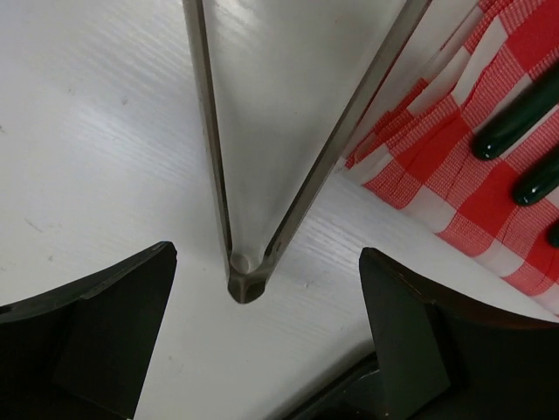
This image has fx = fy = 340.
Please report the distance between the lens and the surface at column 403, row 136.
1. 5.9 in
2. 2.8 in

1.

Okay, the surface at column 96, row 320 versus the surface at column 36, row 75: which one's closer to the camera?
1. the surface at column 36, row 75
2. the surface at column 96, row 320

2.

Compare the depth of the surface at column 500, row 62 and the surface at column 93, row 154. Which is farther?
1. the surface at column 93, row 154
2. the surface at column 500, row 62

1.

